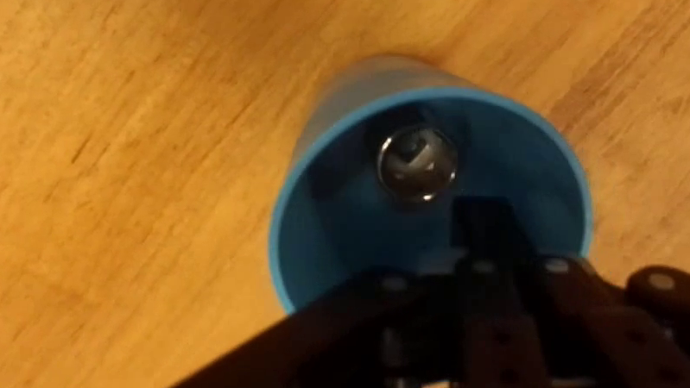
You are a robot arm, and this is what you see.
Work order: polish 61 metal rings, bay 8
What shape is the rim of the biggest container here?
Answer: Round, like a circle
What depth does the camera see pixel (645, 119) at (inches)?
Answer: about 9.0 inches
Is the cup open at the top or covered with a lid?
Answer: The cup is open at the top, with no lid on it.
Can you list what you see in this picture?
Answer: I see a blue cup with a shiny round metallic object inside, a wooden surface, and dark gripper parts at the bottom.
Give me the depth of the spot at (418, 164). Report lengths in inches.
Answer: about 8.4 inches
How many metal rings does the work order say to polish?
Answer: The work order says to polish 61 metal rings.
